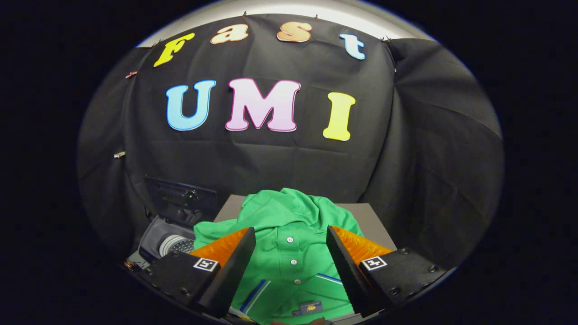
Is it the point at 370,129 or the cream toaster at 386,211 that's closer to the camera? This photo doesn't show any cream toaster.
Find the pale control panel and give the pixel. This photo doesn't show any pale control panel.
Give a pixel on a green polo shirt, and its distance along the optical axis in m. 289,216, 0.228 m
